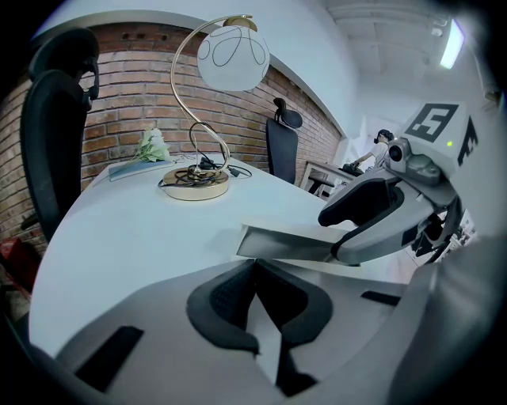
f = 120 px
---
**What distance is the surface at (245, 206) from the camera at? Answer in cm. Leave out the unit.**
22.8

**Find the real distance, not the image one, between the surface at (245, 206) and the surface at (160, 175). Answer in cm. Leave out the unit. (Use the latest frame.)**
27.1

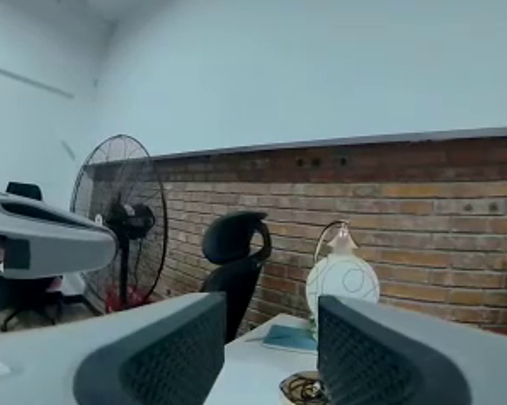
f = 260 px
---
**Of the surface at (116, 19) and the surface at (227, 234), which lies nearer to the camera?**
surface at (227, 234)

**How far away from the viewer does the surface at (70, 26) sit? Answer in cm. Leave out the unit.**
209.1

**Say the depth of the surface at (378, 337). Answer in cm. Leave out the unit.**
6.7

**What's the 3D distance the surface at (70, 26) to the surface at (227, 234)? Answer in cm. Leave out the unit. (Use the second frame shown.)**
301.2

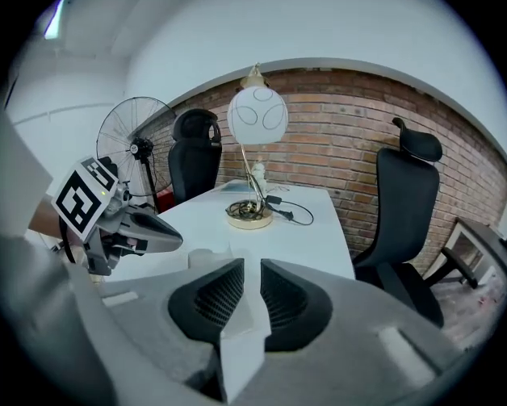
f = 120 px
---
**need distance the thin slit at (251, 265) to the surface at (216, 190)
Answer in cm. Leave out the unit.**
47.6

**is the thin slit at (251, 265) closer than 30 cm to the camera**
yep

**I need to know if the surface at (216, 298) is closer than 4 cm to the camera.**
nope

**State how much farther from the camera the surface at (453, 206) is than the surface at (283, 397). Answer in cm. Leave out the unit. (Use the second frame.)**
22.6

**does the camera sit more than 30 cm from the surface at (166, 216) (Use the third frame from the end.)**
nope

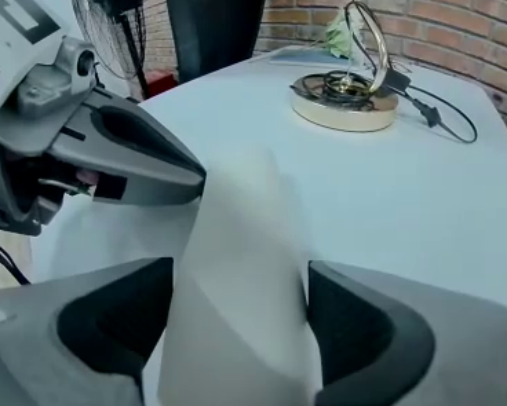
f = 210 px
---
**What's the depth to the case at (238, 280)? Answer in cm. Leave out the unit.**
9.3

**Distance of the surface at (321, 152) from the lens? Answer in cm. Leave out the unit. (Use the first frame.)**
169.3

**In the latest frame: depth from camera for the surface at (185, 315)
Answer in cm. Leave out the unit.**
8.3

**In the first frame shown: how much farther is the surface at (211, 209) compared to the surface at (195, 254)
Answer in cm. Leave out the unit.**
8.1

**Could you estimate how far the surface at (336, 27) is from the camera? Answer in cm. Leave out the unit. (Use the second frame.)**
84.2

